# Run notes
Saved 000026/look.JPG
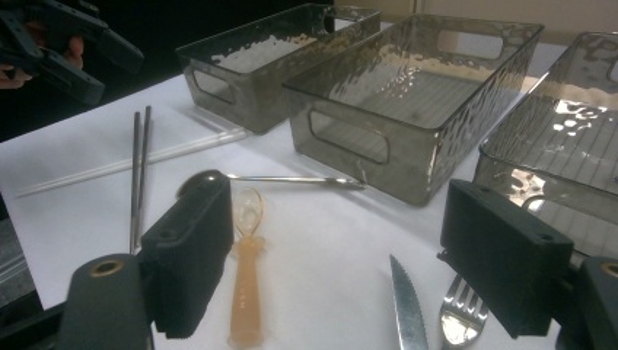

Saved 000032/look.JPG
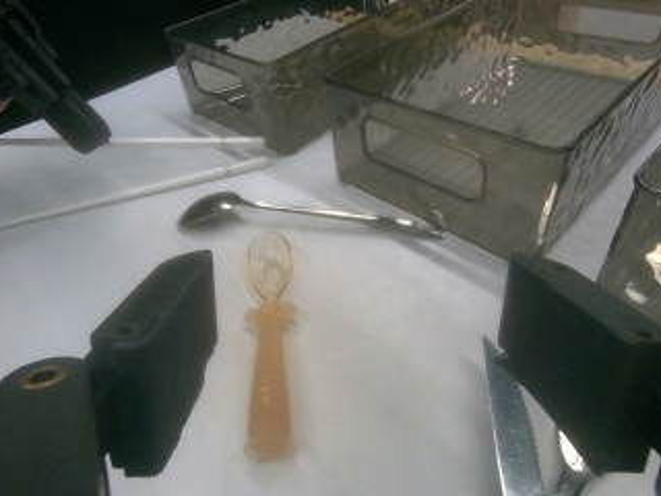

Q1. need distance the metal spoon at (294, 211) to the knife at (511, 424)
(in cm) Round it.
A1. around 18 cm

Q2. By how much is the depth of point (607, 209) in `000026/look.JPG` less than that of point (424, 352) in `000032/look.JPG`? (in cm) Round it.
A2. 6 cm

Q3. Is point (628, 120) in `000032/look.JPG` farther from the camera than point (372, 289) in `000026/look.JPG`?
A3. yes

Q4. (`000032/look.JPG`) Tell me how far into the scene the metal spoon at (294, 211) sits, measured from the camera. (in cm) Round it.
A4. around 30 cm

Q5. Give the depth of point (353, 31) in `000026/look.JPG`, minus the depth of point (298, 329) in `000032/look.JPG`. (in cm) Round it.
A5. 19 cm

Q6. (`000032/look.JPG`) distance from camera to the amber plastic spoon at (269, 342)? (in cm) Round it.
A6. around 22 cm

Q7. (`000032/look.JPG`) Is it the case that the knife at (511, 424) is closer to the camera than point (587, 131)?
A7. yes

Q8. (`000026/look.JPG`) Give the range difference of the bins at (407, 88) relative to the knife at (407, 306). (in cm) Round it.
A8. around 24 cm

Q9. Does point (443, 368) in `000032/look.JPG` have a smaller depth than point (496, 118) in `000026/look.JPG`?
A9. yes

